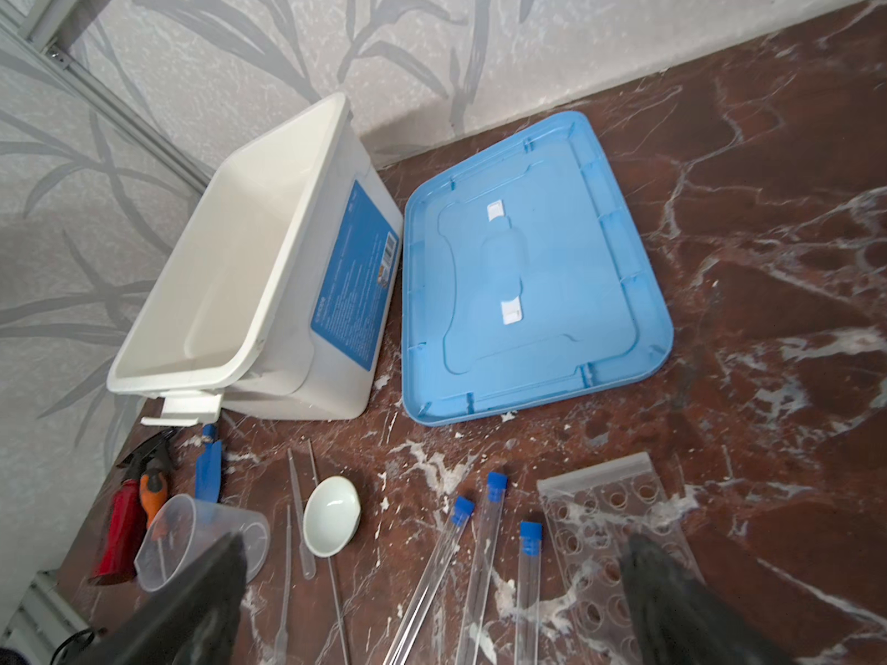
Would the white dish @ (333, 506) fit inside a box that only just holds the blue lid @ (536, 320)?
Yes
Which one would be too big for the other's tight-fitting case, the white dish @ (333, 506) or the blue lid?
The blue lid
